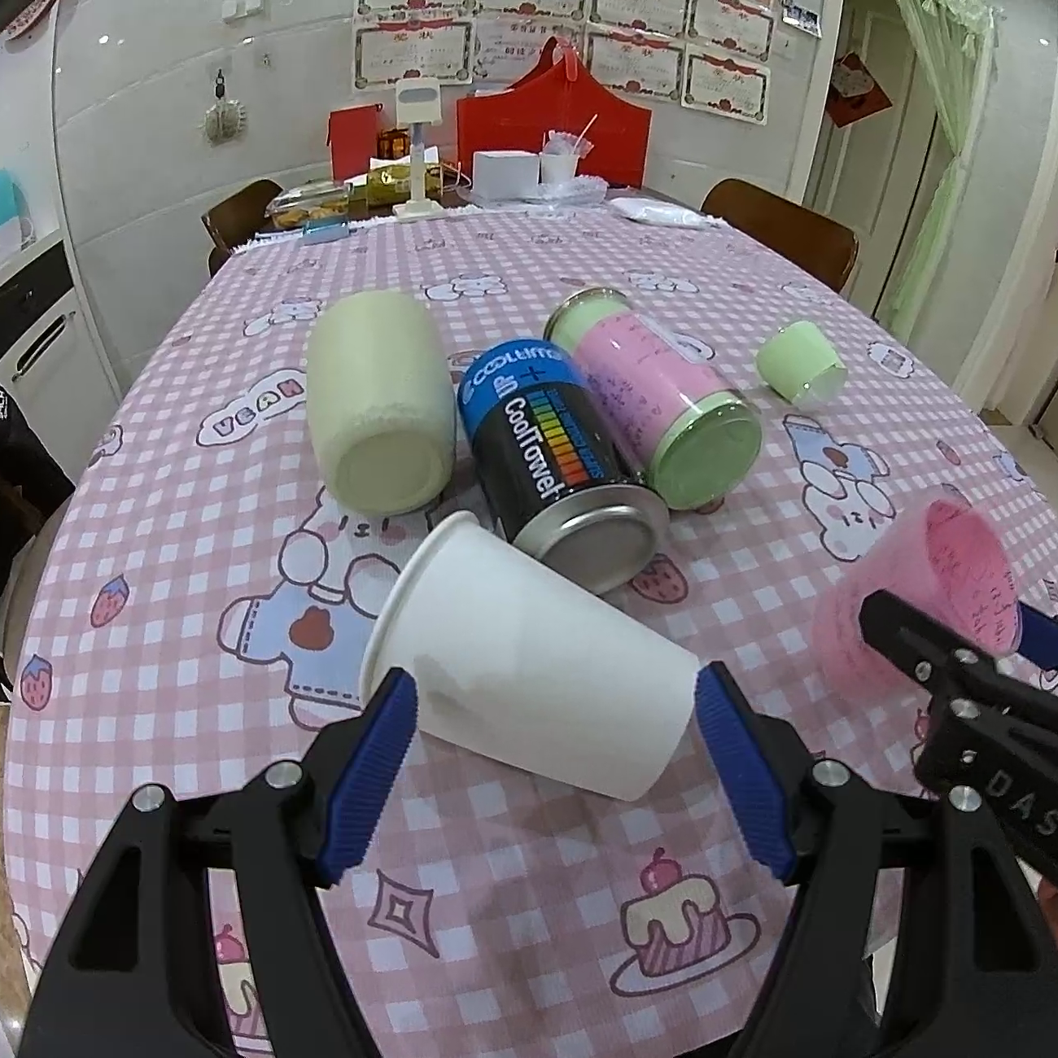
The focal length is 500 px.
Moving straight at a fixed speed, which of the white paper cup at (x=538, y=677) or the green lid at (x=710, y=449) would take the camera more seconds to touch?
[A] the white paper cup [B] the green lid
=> B
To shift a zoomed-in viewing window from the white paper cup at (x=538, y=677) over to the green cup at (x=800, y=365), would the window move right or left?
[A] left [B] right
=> B
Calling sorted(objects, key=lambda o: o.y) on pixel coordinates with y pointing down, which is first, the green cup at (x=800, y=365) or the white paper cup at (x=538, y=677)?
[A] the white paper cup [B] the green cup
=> B
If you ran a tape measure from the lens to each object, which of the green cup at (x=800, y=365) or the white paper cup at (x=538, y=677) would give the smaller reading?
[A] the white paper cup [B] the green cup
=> A
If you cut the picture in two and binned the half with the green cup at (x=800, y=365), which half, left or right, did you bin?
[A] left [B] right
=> B
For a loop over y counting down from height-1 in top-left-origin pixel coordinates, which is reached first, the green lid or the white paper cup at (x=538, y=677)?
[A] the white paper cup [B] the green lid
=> A
